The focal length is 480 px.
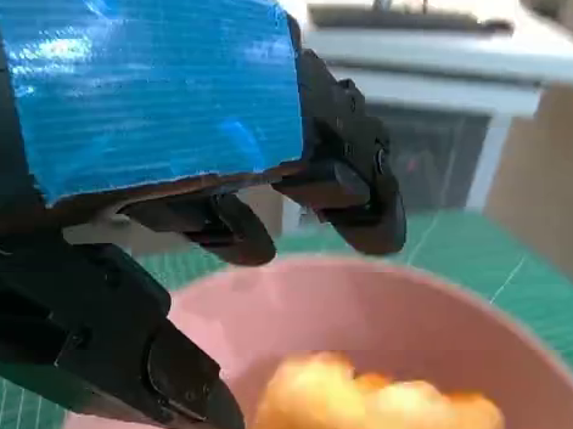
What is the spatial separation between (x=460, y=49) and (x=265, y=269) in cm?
84.1

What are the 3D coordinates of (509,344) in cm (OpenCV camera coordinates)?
(9.9, 5.8, 20.5)

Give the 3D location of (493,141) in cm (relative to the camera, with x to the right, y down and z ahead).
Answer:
(52.3, -18.4, 119.2)

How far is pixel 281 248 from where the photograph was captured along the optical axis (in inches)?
16.70

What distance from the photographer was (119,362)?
80 mm

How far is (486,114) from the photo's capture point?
1160mm

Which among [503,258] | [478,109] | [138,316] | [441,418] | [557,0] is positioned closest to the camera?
[138,316]

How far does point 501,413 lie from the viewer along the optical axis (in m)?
0.206

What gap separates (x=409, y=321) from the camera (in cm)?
24.2

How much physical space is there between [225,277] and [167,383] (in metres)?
0.149

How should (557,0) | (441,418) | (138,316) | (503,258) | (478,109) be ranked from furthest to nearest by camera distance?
1. (557,0)
2. (478,109)
3. (503,258)
4. (441,418)
5. (138,316)

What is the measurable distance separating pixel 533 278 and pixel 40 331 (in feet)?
1.340

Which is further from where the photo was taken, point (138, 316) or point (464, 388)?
point (464, 388)

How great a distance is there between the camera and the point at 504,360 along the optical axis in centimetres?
20.7

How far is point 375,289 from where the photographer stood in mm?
247

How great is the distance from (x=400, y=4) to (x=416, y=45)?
249mm

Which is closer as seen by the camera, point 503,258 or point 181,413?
point 181,413

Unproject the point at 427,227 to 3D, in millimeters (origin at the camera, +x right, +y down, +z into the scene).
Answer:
(136, 13, 454)

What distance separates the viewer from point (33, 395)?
0.926 ft

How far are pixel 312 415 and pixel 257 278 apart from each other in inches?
2.81

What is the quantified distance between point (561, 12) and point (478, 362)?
3899mm

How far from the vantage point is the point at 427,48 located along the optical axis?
93.5 centimetres

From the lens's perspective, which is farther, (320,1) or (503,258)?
(320,1)
